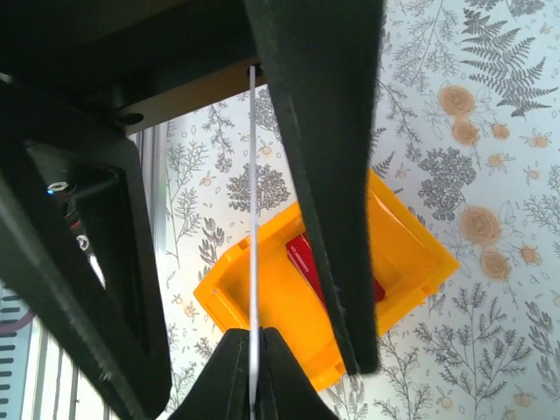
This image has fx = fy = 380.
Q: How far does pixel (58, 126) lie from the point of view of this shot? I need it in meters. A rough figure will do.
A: 0.07
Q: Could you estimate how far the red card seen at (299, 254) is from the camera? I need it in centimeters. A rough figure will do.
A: 35
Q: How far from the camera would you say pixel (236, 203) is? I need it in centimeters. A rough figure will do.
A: 38
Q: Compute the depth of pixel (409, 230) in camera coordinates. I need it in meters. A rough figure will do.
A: 0.31
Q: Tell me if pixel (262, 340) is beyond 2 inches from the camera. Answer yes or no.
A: yes
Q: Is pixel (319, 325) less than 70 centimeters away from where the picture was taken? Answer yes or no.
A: yes
